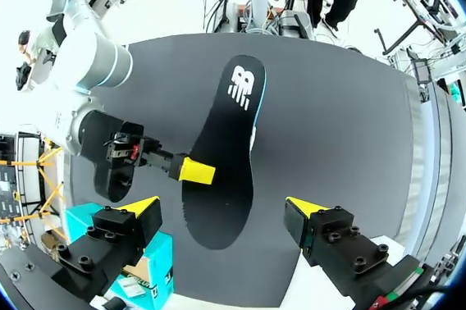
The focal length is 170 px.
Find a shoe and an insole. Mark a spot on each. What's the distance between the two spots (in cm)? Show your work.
Shoe: at (332, 28), depth ≈ 122.2 cm
Insole: at (217, 208), depth ≈ 19.7 cm
Offset in the image plane ≈ 157.6 cm
Depth offset = 122.2 − 19.7 = 102.5 cm
Distance = √(offset in the image plane² + depth offset²) = √(157.6² + 102.5²) = 188.0 cm
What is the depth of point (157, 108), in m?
0.53
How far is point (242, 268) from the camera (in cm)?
42.7
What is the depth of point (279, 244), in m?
0.42
